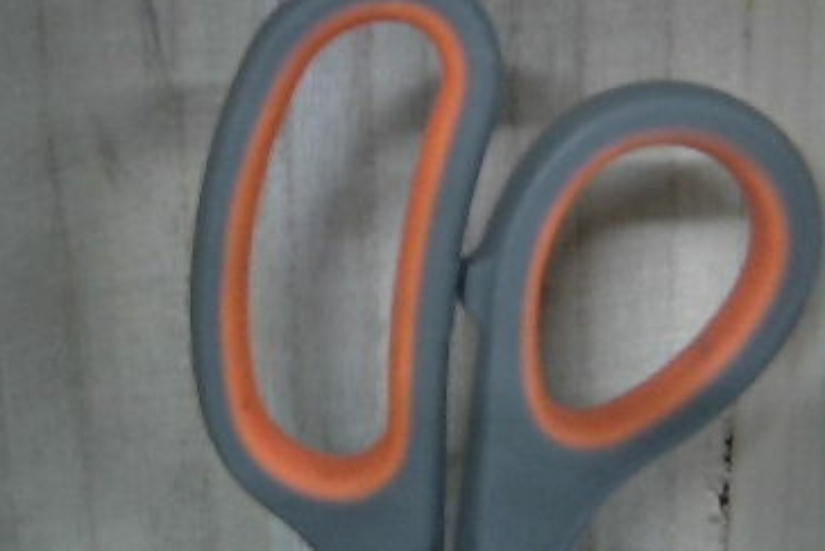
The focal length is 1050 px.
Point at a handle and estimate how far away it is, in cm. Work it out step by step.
Location: (363, 506)
Opposite edges: (194, 323), (444, 351)
Apparent size = √((444 − 194)² + (351 − 323)²) = 252 px
True size ≈ 3.4 cm
Depth = focal length × true size ÷ apparent size = 1050 × 3.4 ÷ 252 = 14.2 cm
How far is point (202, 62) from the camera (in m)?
0.165
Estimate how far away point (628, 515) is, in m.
0.176
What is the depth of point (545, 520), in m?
0.137
